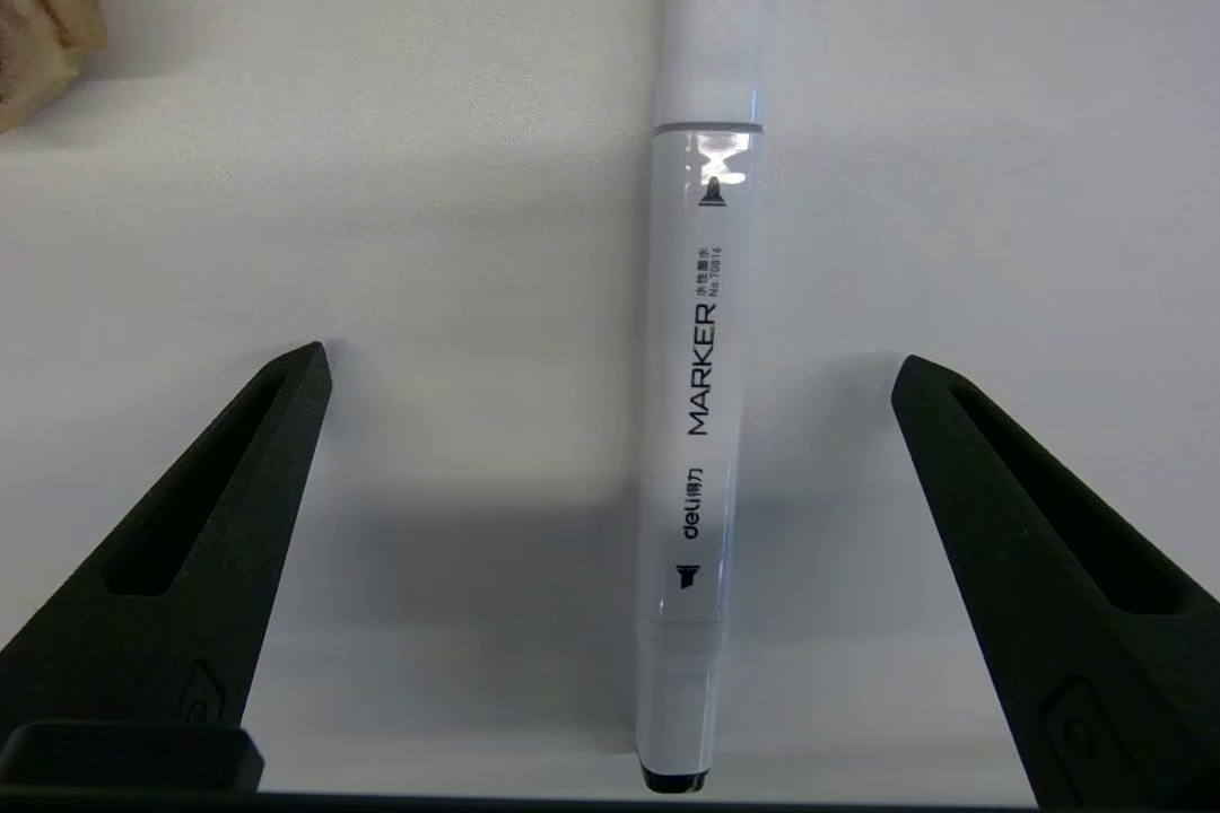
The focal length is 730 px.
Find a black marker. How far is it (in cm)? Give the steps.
Position in the image: (700, 394)
Opposite edges: (643, 394), (744, 397)
Span in the image = √((744 - 643)² + (397 - 394)²) = 101 px
True span ≈ 1.6 cm
Distance from the camera = focal length × true span / span in the image = 730 × 1.6 / 101 = 11.6 cm
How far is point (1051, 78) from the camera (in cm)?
11.5
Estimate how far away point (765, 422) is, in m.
0.126
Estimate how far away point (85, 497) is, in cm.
13.0
